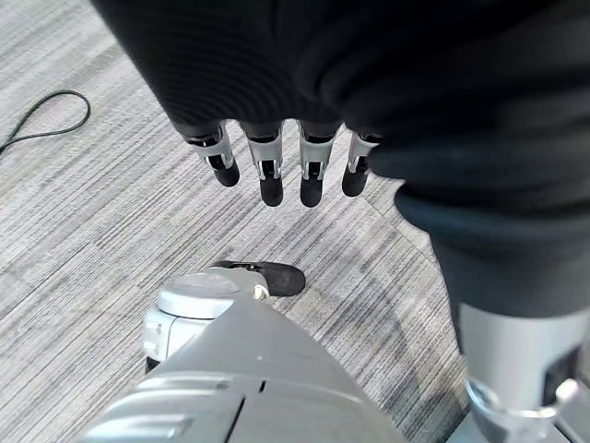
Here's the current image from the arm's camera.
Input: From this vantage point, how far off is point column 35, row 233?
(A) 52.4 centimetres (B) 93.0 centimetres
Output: (A)
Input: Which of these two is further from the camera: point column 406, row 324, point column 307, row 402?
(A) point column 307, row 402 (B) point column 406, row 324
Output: (B)
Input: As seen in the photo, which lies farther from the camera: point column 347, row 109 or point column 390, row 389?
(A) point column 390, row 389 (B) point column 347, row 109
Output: (A)
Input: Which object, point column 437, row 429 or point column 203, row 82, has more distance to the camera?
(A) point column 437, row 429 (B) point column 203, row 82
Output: (A)
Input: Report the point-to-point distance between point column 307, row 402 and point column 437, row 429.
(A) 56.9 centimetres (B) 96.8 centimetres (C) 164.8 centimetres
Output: (A)
